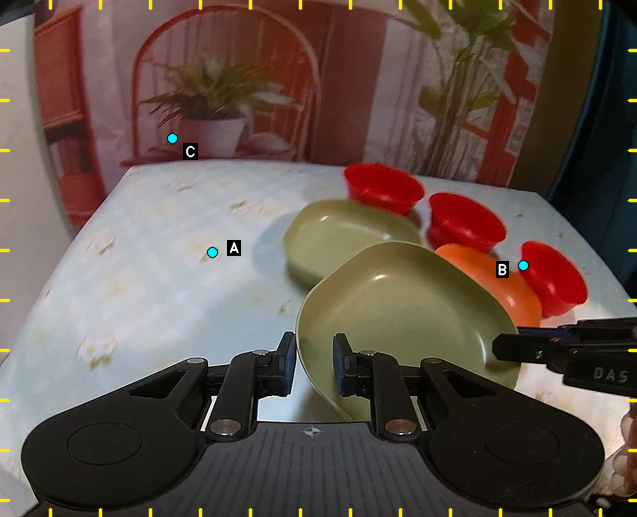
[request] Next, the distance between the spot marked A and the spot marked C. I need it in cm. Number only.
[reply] 41.5
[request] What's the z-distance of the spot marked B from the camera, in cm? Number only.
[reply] 29.1
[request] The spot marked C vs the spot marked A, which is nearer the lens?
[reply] spot marked A
